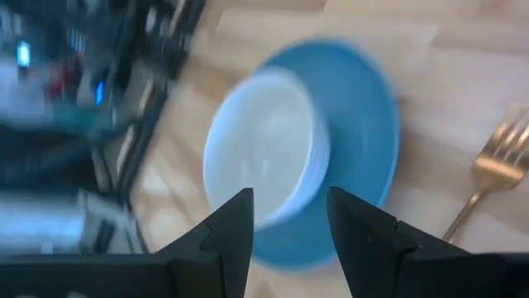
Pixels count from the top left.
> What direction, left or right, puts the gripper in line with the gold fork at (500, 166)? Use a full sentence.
With respect to the fingers, the gold fork at (500, 166) is located on the right.
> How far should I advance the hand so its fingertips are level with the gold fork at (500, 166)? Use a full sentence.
The gold fork at (500, 166) lies ahead of the gripper tips, along the gripper axis, by 2.9 in.
